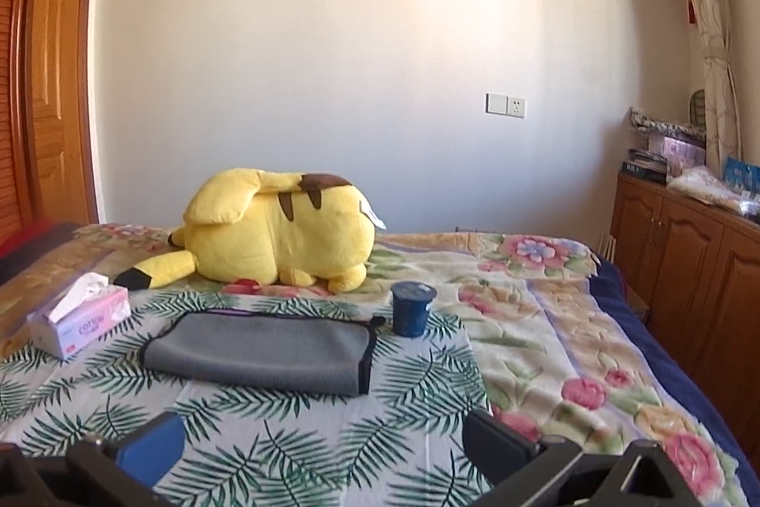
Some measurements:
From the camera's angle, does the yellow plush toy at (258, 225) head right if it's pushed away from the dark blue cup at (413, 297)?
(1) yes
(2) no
2

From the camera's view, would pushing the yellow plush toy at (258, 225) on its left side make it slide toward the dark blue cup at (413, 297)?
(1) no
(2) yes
2

